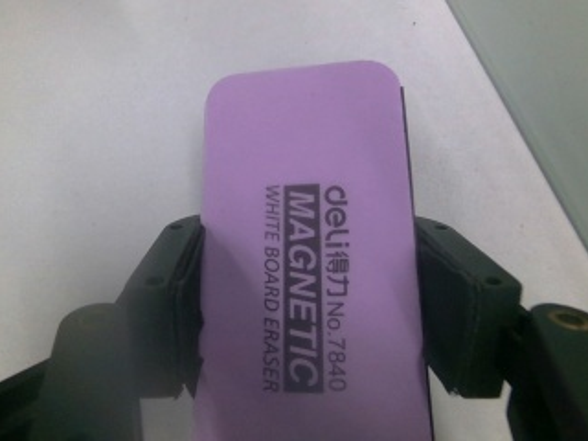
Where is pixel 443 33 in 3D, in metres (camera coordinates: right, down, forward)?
(0.056, -0.070, 0.152)

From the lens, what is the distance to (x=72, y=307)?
11.8 centimetres

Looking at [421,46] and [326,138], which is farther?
[421,46]

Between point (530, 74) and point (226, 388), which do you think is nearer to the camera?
point (226, 388)

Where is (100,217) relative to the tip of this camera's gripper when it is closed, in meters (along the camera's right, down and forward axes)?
(-0.065, -0.007, 0.015)

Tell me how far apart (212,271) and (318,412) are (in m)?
0.03

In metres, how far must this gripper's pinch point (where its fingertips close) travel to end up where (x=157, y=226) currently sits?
0.05

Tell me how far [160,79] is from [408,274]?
11.6cm

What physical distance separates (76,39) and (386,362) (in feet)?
0.52

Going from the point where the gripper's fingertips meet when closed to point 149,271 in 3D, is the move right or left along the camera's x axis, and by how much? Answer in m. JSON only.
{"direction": "left", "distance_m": 0.027}

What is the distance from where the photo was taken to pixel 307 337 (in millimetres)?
75

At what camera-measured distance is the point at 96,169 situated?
0.13 m

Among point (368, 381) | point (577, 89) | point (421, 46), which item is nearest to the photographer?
point (368, 381)

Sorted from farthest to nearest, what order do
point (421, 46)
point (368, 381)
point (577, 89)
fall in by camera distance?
point (421, 46) → point (577, 89) → point (368, 381)

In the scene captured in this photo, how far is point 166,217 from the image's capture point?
128 millimetres

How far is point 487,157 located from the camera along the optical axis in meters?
0.14

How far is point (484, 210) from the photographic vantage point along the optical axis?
131 millimetres

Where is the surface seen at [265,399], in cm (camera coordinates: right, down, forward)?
(-0.5, 3.3, 7.4)

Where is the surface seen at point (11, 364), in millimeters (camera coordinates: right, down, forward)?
(-84, 43, 113)

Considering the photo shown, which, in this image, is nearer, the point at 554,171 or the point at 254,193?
the point at 254,193

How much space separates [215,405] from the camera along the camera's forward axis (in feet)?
0.25

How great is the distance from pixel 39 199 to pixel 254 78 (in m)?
0.09

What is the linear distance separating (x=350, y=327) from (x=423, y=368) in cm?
1.4

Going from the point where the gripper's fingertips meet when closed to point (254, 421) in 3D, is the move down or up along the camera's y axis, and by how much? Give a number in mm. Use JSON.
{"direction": "down", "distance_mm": 31}

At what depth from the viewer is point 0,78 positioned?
14.4 centimetres

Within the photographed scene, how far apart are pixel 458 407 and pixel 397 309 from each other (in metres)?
0.05

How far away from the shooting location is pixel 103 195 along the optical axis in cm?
13.0
